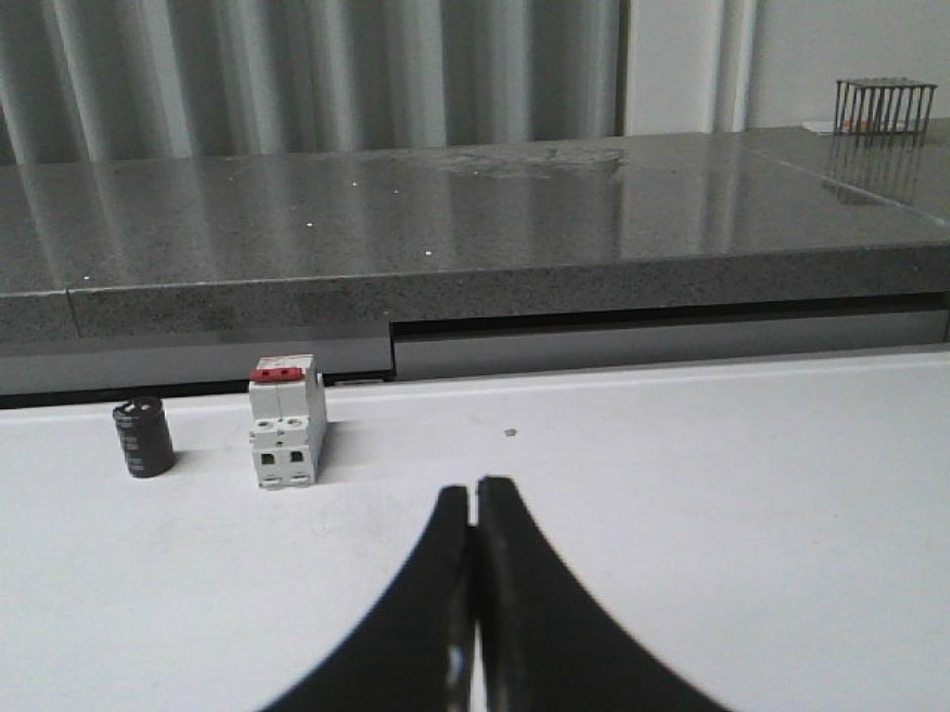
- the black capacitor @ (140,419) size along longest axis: 5 centimeters
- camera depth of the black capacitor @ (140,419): 47 centimeters
